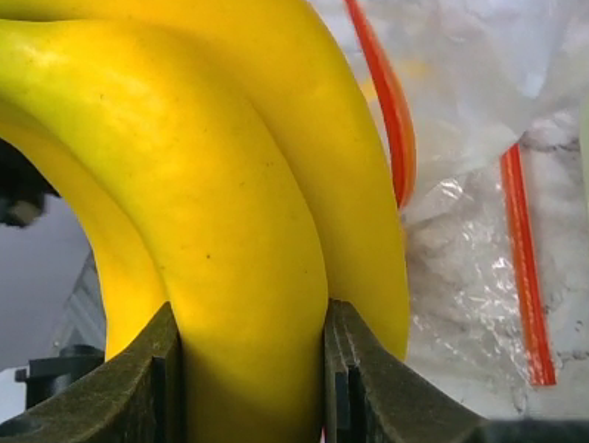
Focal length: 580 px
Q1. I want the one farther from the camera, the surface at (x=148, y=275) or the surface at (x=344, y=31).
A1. The surface at (x=344, y=31)

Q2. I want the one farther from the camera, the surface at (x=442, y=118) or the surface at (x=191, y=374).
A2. The surface at (x=442, y=118)

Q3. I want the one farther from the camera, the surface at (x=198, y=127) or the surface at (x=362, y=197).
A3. The surface at (x=362, y=197)

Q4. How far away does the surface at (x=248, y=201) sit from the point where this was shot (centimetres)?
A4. 11.2 centimetres

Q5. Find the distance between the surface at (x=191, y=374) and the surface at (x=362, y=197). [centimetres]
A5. 5.4 centimetres

